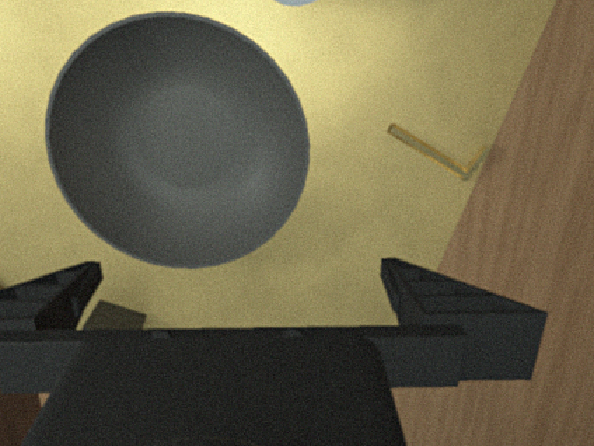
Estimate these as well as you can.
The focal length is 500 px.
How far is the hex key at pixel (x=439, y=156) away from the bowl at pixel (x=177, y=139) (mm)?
205 mm.

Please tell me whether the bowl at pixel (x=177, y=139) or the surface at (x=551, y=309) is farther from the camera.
The surface at (x=551, y=309).

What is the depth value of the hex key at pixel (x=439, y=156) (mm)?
394 mm.

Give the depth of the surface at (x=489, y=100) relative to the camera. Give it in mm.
385 mm.

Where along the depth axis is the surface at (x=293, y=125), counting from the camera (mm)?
356 mm.

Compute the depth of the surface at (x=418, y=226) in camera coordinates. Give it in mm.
426 mm.

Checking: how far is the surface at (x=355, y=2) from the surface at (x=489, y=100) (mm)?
127 mm.

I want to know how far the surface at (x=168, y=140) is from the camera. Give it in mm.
386 mm.

